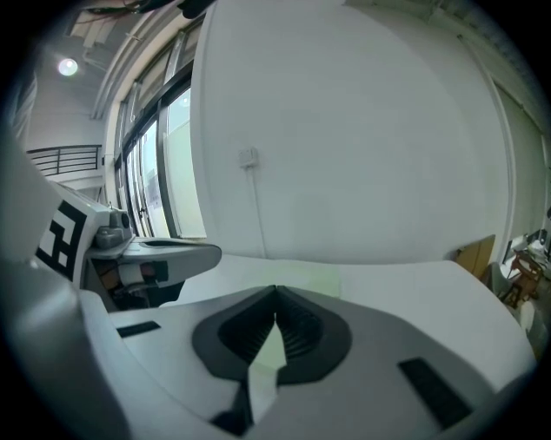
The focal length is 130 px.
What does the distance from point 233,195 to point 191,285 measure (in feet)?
1.515

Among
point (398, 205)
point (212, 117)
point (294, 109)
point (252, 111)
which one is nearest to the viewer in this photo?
point (398, 205)

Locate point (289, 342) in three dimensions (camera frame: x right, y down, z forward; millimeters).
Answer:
(11, 94, 78)

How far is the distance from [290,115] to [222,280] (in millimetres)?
759

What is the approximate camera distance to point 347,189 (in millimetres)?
480

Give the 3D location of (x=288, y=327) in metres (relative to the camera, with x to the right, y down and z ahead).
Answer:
(0.009, 0.082, 0.082)

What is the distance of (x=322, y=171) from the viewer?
49.7cm

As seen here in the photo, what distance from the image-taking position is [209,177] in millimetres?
675

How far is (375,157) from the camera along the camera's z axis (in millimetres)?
415

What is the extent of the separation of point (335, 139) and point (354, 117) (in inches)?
5.18

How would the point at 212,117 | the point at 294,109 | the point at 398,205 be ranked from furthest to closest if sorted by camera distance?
the point at 212,117
the point at 294,109
the point at 398,205

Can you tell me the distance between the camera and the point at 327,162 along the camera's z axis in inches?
19.01

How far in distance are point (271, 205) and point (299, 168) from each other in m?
0.204

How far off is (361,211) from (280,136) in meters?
0.471

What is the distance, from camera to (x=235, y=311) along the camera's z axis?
0.066 meters

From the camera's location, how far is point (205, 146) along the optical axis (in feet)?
2.103

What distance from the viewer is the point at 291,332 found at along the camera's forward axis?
0.078 meters

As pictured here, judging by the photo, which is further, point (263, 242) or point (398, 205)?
point (263, 242)

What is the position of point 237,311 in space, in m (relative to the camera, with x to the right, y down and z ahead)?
(-0.022, 0.053, 0.065)

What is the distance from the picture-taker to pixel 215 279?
0.506 meters

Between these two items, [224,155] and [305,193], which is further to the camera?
[224,155]

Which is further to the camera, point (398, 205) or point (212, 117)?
point (212, 117)

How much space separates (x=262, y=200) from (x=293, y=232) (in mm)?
209
